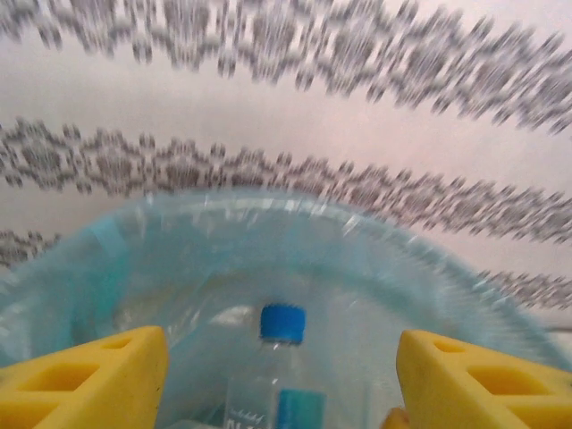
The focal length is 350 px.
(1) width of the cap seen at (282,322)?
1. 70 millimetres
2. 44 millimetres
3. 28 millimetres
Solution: 3. 28 millimetres
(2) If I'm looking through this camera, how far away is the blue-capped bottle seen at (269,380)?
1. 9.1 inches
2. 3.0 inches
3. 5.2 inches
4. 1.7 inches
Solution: 1. 9.1 inches
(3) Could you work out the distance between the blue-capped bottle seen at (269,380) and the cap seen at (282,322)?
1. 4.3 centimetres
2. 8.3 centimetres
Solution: 1. 4.3 centimetres
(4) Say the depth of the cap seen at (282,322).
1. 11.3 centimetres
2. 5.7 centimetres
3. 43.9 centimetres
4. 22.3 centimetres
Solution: 4. 22.3 centimetres
